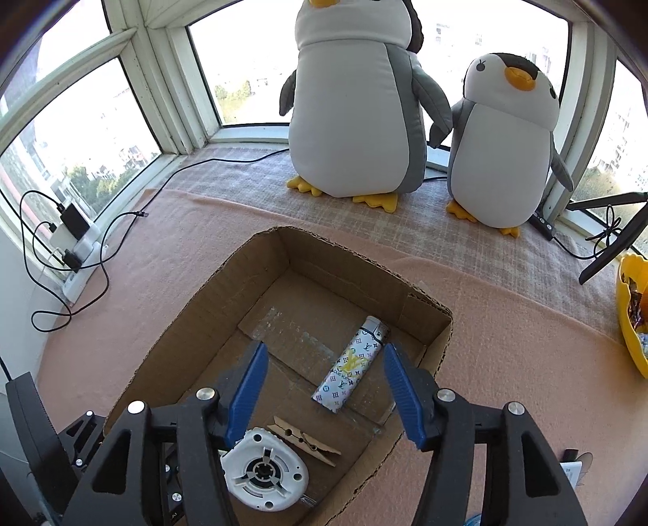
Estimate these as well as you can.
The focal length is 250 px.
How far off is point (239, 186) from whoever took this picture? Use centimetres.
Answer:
35.6
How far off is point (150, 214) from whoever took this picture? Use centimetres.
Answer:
36.0
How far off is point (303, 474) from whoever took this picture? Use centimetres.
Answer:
12.0
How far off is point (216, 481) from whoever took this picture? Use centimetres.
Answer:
4.1
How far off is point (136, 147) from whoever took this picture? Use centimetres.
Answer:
38.4
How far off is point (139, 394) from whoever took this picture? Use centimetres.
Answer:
14.9
